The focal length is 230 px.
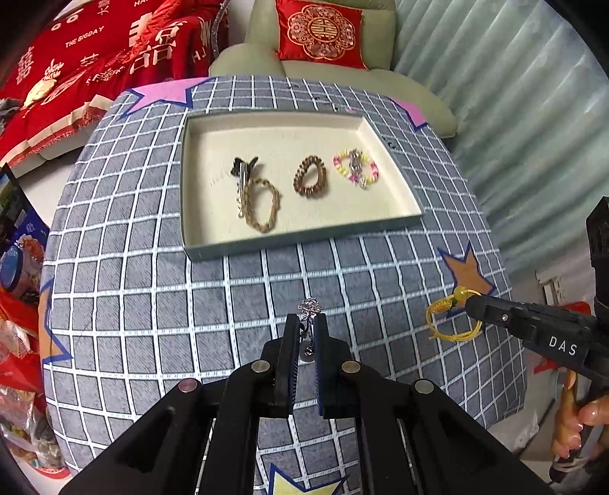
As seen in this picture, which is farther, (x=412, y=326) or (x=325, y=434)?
(x=412, y=326)

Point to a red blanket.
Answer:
(95, 57)

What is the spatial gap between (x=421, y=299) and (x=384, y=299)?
0.06 metres

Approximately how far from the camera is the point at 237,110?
275 mm

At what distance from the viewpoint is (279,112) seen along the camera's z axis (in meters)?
0.30

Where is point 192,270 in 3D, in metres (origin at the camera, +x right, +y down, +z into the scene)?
(-0.115, 0.009, 0.216)

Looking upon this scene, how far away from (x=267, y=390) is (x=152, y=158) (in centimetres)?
33.1

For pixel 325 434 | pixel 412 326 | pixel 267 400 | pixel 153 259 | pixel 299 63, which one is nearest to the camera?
pixel 267 400

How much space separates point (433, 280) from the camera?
28.7 centimetres

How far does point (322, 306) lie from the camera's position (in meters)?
0.24

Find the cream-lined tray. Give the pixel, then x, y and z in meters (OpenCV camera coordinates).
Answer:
[213, 248], at (-0.086, -0.012, 0.204)

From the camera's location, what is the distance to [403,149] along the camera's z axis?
39.2 centimetres

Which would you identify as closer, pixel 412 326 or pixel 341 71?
pixel 412 326

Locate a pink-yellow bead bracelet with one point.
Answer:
[373, 171]

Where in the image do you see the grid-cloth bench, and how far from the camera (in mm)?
[152, 305], 192 mm

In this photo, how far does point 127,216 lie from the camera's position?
0.21 metres

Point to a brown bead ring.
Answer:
(310, 177)

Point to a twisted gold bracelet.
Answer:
[263, 206]

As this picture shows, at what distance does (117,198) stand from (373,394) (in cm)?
32.7

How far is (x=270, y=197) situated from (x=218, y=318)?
0.15m

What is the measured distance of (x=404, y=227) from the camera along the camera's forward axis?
0.31 meters

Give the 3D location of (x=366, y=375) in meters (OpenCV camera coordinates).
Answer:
(0.020, 0.039, 0.071)

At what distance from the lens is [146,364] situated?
16.9 cm
